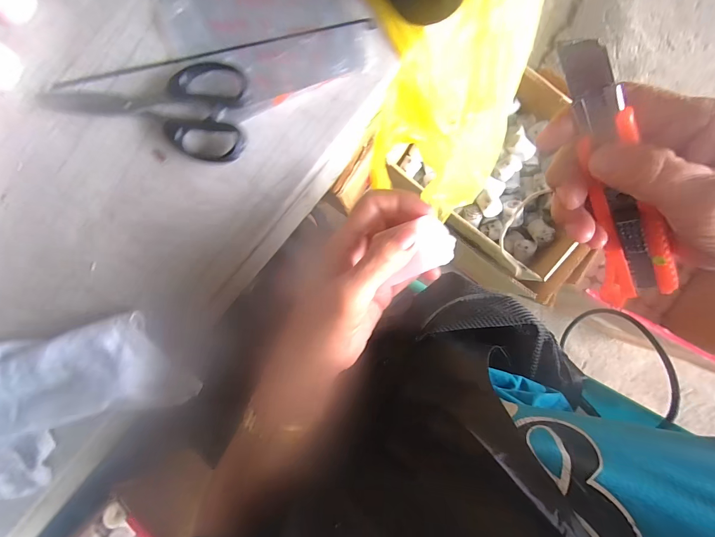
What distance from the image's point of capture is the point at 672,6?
90.2 centimetres

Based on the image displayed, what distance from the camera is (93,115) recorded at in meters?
0.243

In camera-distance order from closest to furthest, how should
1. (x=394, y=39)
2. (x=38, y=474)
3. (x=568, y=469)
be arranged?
(x=568, y=469) → (x=394, y=39) → (x=38, y=474)

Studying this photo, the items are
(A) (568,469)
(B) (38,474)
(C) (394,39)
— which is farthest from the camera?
(B) (38,474)

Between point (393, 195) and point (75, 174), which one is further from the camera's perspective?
point (75, 174)

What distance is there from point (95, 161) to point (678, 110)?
36.5 cm

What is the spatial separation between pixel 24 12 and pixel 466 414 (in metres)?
0.450

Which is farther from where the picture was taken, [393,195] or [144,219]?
[144,219]

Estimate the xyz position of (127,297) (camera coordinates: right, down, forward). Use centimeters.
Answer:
(-17.9, 2.2, 24.7)

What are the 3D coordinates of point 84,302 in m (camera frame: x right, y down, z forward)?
(-0.215, 0.027, 0.251)

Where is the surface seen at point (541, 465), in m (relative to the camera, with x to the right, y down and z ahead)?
(0.102, 0.109, 0.176)

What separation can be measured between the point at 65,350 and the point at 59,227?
96 mm

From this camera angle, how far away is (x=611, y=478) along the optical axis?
161 millimetres

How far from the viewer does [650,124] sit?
158 mm

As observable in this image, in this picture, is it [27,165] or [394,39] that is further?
[27,165]

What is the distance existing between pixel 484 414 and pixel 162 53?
35.2 centimetres

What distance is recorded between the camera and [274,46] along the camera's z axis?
22.9 centimetres

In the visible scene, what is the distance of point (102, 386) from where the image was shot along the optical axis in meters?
0.230

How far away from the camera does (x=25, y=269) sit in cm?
25.5

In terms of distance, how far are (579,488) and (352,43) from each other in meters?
0.305

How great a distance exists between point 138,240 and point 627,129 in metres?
0.319

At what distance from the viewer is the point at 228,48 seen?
0.770 feet

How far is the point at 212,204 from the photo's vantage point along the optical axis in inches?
9.60
